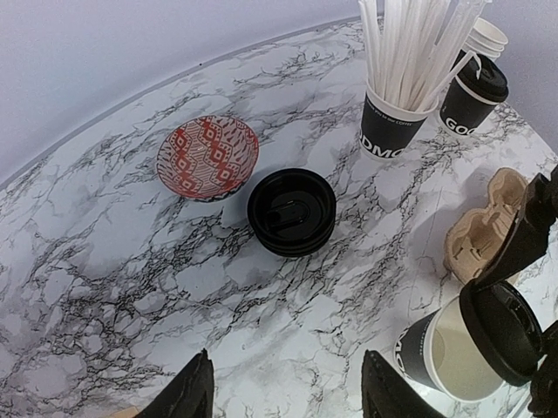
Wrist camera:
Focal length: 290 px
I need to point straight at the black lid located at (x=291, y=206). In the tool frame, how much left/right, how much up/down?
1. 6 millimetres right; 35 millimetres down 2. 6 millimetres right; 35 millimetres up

1

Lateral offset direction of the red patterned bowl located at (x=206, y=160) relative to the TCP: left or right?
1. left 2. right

1

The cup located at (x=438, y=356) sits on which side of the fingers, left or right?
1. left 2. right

2

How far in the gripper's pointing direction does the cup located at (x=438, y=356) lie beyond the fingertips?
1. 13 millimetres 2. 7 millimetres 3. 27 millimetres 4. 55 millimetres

4

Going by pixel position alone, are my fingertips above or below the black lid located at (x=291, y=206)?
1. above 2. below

2

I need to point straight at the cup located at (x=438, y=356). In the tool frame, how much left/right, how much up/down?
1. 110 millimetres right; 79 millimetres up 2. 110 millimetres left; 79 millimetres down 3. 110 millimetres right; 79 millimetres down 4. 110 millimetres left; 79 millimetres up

3

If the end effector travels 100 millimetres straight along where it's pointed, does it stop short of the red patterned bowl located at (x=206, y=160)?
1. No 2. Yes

2

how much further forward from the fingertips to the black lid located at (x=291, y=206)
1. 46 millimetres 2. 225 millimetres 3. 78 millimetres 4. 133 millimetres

2

